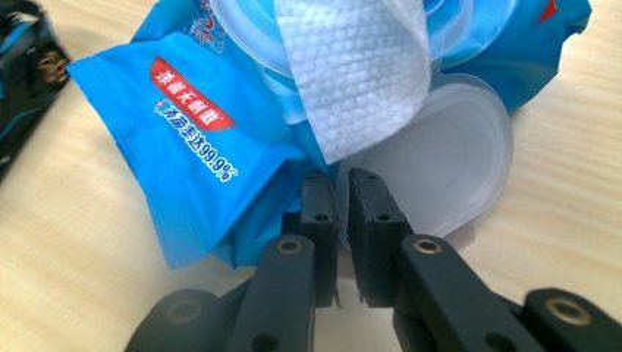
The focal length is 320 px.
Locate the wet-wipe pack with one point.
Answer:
[191, 138]

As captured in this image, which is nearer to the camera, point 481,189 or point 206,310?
point 206,310

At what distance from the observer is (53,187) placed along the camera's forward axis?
6.00 inches

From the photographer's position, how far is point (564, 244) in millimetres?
136

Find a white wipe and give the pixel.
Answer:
(351,72)

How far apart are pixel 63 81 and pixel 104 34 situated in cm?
4.7

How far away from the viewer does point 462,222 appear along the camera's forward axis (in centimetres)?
13.1

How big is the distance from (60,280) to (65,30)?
0.176m

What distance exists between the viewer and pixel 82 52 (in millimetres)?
202

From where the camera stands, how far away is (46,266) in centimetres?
13.3

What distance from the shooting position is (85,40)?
0.208 m

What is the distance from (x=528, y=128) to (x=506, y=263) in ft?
0.257

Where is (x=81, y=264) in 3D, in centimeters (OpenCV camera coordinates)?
(-9.7, 3.8, 13.4)

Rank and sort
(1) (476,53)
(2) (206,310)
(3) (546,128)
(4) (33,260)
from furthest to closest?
(3) (546,128), (4) (33,260), (1) (476,53), (2) (206,310)

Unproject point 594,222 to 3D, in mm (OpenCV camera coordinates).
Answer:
(126, 21, 140)

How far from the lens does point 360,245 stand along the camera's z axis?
82mm

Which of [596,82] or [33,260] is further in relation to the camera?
[596,82]

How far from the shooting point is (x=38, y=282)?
5.12 inches

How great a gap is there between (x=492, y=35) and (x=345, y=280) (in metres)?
0.109
